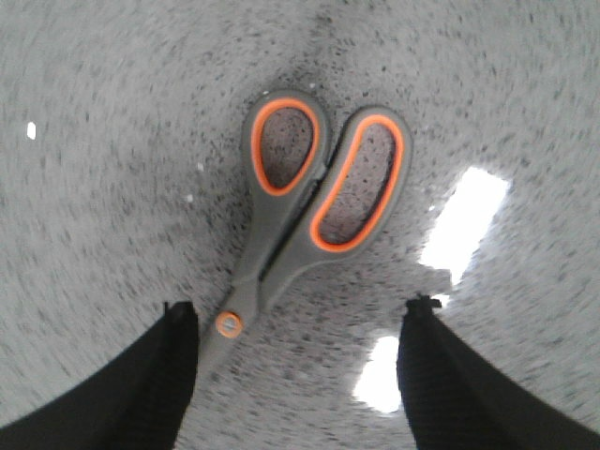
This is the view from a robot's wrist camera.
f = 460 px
spatial distance pixel (x=304, y=280) to pixel (x=64, y=38) (mm): 168
camera-to-pixel (x=279, y=236) distance (mm): 210
lens-to-pixel (x=438, y=261) distance (mm): 210
